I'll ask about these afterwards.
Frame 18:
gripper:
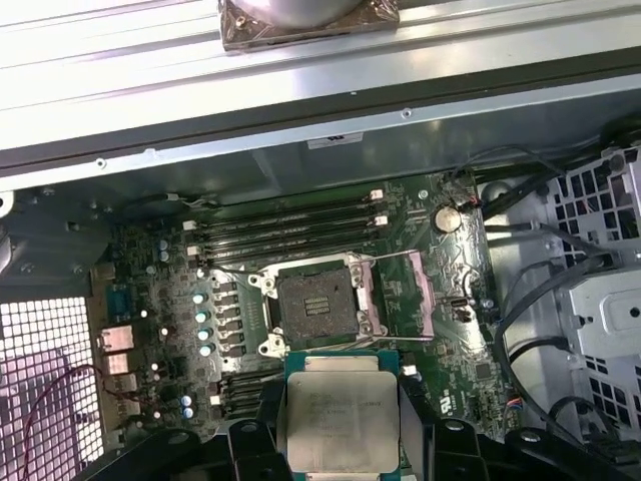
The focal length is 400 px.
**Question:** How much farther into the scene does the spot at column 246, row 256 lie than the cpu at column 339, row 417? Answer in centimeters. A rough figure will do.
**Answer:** 17 centimetres

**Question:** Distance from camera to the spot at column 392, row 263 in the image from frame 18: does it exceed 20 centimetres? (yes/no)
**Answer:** yes

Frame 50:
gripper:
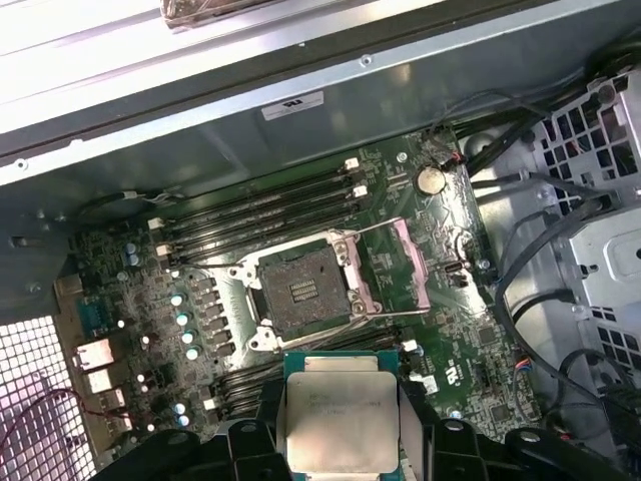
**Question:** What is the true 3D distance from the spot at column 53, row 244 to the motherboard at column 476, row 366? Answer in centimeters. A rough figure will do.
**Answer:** 30 centimetres

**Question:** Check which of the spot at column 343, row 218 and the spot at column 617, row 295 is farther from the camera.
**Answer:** the spot at column 343, row 218

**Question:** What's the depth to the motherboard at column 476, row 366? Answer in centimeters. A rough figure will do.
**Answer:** 30 centimetres

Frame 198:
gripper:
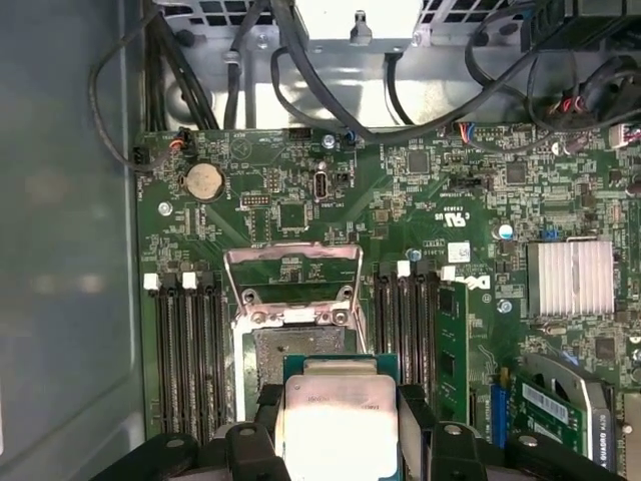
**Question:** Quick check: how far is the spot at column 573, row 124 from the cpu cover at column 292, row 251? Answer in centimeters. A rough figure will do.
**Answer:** 18 centimetres

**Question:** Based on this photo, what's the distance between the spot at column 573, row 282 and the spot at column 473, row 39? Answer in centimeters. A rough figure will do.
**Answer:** 15 centimetres

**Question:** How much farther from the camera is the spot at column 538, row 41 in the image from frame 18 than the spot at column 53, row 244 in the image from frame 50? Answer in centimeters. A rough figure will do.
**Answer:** 11 centimetres

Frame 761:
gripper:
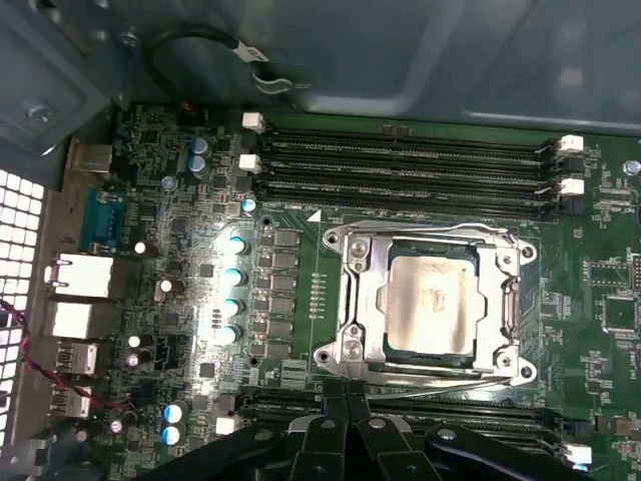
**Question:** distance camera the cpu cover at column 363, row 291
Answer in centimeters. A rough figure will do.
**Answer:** 18 centimetres

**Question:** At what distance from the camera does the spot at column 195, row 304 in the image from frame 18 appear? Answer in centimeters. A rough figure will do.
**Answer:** 32 centimetres

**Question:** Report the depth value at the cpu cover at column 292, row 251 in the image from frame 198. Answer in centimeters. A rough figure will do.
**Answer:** 22 centimetres

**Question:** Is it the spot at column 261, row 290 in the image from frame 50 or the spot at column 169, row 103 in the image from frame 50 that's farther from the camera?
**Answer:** the spot at column 261, row 290 in the image from frame 50

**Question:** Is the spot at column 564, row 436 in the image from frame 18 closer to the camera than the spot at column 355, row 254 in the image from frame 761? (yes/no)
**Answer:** no

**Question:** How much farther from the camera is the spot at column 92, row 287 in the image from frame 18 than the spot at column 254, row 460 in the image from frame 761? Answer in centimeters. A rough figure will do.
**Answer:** 19 centimetres

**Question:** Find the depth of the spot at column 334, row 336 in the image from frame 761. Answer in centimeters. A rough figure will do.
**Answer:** 19 centimetres

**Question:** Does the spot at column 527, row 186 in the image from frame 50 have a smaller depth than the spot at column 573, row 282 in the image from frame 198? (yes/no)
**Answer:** no

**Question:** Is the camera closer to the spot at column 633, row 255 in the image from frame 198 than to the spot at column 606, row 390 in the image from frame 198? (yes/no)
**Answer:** no

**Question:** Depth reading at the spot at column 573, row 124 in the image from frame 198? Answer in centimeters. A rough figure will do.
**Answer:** 23 centimetres

